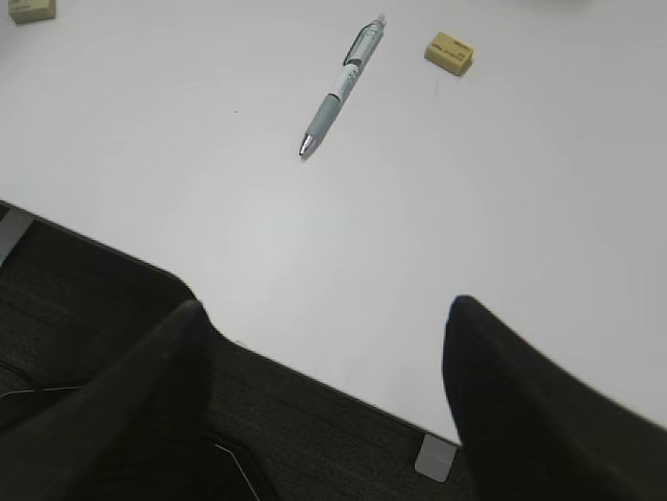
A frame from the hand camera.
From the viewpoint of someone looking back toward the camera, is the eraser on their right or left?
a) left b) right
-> a
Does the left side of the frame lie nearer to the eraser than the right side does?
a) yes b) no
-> b
